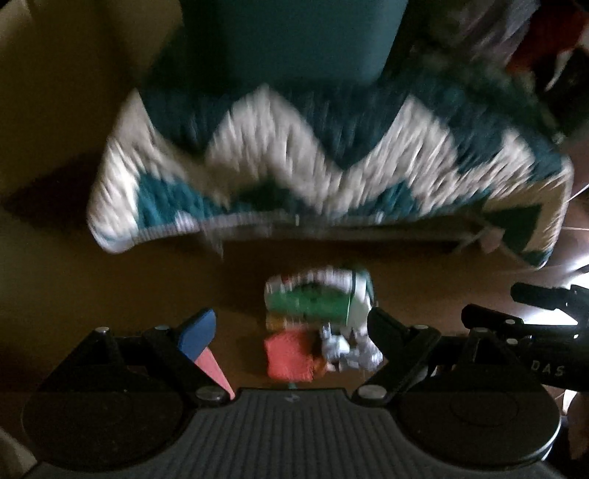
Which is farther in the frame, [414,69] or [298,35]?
[414,69]

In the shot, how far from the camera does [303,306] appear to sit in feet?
1.560

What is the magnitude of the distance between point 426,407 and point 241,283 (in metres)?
0.521

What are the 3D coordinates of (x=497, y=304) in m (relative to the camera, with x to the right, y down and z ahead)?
(0.524, 0.151, 0.549)

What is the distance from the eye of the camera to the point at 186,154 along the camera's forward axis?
0.786ft

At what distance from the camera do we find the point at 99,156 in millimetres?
666

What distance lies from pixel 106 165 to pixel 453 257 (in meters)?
0.692

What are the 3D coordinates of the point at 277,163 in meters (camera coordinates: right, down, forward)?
(-0.013, -0.074, 0.245)

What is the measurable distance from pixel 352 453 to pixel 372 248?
1.877ft

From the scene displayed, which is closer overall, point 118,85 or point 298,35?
point 298,35

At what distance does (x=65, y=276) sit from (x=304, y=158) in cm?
68.1

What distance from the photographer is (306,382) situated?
48.9 cm

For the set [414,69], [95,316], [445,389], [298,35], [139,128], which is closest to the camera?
[445,389]

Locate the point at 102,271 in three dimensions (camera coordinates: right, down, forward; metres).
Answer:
(-0.448, 0.061, 0.546)

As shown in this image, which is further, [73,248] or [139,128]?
[73,248]

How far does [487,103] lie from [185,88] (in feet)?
1.159

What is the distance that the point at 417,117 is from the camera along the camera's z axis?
228 mm

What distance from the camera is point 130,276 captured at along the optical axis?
54.6 centimetres

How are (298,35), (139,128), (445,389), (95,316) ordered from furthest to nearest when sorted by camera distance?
(95,316), (139,128), (298,35), (445,389)

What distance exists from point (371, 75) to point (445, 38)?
0.146 m

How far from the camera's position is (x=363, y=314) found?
0.473 m

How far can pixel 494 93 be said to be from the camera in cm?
26.4

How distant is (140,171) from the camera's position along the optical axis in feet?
0.840
